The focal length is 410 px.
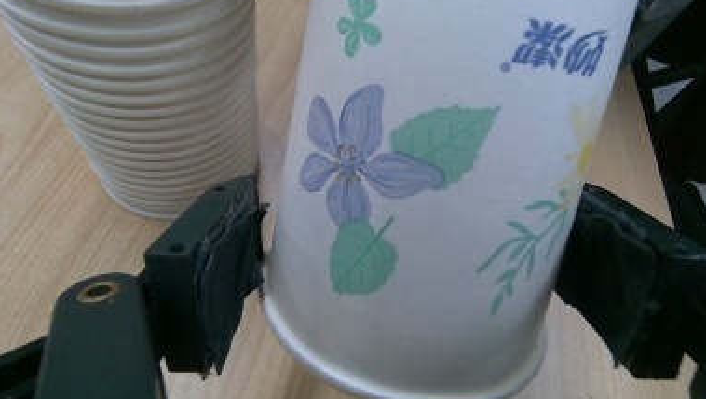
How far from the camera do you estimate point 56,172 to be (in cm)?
18.2

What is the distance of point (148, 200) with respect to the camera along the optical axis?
16.6 centimetres

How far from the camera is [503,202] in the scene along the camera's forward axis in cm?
6.3

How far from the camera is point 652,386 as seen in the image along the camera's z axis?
17.4 centimetres

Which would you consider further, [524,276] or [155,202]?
[155,202]

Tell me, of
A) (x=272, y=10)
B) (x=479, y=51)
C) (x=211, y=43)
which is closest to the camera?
(x=479, y=51)

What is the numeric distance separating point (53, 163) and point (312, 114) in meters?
0.17

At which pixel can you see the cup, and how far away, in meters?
(433, 187), 0.062 meters

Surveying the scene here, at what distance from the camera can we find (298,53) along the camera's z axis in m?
0.25

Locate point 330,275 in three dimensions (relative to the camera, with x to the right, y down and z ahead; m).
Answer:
(-0.004, 0.013, 0.072)

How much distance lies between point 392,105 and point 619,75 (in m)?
0.32

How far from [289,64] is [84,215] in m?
0.14

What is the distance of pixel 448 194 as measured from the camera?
0.203 ft

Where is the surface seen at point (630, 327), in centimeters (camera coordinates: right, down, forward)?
(5.1, 2.3, 7.3)

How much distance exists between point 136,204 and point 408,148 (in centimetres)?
14.8

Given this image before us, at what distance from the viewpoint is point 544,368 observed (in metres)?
0.17

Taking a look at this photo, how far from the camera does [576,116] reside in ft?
0.20

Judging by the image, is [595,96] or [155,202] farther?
[155,202]
